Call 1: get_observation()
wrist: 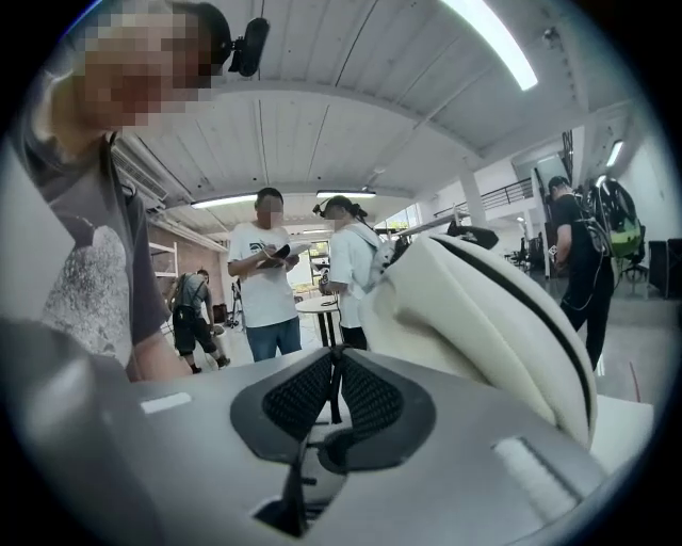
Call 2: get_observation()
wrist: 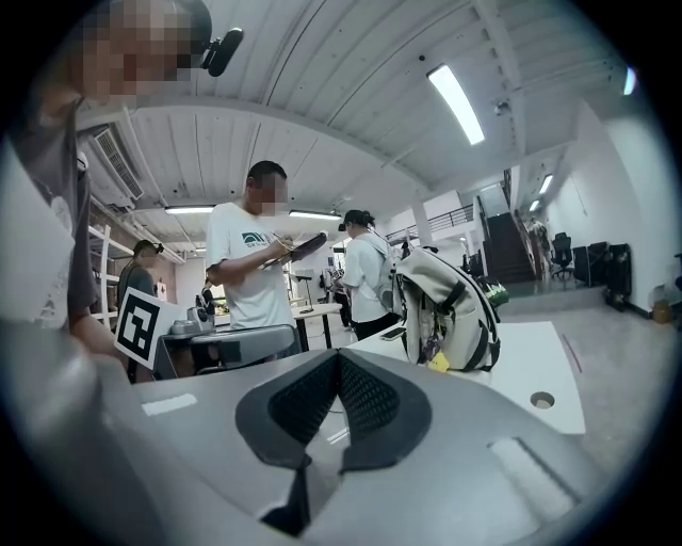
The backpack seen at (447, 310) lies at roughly 0.4m from the camera.
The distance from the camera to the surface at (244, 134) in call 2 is 1.3m.
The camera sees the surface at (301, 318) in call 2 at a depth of 1.7m.
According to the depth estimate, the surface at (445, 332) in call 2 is 0.4m from the camera.
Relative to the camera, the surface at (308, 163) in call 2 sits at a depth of 2.1m.
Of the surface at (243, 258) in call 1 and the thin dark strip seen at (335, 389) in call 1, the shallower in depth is the thin dark strip seen at (335, 389) in call 1.
